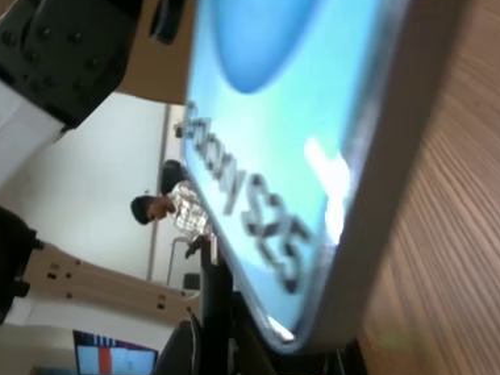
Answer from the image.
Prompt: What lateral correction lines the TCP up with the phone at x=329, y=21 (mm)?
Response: 12 mm right

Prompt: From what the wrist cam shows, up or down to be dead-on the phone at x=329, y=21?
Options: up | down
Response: up

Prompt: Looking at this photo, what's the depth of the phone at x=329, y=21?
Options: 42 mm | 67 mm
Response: 42 mm

